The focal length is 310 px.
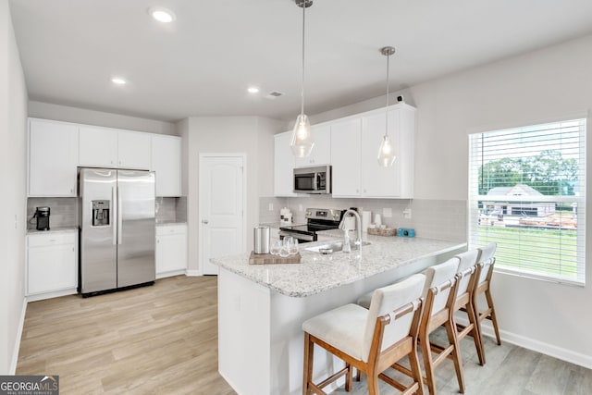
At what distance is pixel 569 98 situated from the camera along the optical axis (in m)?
2.48

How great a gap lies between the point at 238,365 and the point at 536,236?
2716 mm

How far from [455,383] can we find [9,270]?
10.8 feet

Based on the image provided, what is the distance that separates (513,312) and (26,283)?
5.29 meters

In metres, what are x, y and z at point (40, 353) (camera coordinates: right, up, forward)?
(-2.14, -1.31, 2.58)

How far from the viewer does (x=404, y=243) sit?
299 cm

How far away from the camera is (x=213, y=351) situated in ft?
8.59

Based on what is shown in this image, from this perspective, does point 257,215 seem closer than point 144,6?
No

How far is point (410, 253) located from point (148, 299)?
3.26 metres

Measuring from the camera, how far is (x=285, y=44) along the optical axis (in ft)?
8.42

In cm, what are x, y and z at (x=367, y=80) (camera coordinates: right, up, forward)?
(77, 126, 333)

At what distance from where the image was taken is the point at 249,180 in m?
4.88

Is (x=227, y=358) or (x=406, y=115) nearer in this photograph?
(x=227, y=358)

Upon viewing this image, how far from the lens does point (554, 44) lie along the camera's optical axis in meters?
2.53

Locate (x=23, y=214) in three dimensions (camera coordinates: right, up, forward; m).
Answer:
(-3.06, -0.19, 3.46)

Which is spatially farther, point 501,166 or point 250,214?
point 250,214

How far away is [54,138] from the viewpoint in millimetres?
3998

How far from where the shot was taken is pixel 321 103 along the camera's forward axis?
4145 millimetres

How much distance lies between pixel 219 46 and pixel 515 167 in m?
2.85

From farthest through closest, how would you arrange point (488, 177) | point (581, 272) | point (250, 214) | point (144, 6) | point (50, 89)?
point (250, 214), point (50, 89), point (488, 177), point (581, 272), point (144, 6)

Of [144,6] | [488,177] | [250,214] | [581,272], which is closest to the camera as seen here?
[144,6]

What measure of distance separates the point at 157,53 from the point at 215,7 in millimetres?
938

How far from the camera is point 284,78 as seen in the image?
3314 mm
